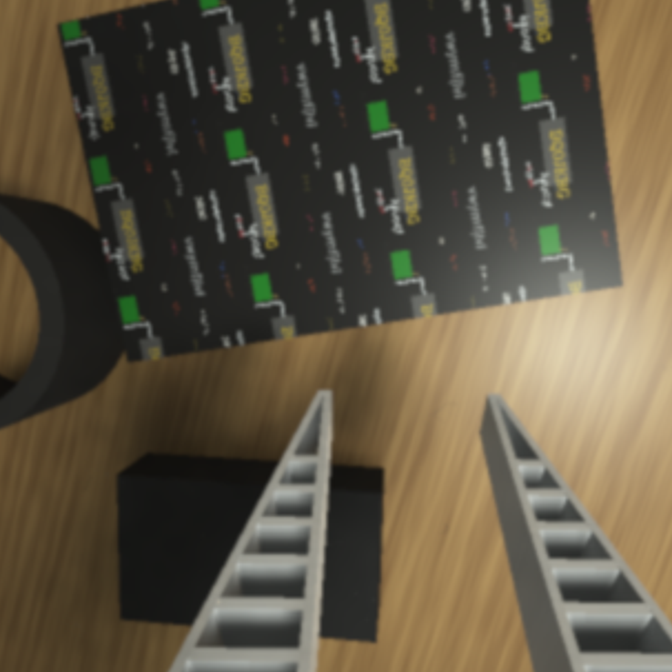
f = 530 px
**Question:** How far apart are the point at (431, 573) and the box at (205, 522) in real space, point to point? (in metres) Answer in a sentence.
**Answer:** From the point at (431, 573) to the box at (205, 522) it is 0.104 metres.

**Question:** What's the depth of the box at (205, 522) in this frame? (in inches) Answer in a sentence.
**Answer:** Measured from the camera, the box at (205, 522) is 8.9 inches away.

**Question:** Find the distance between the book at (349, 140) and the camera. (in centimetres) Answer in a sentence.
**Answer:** The book at (349, 140) appears at a camera distance of 19.5 centimetres.

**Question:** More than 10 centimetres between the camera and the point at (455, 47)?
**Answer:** Yep.

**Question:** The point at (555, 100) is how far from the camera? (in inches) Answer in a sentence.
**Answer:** The distance between the lens and the point at (555, 100) is 7.2 inches.

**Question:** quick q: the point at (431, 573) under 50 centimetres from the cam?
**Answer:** Yep.

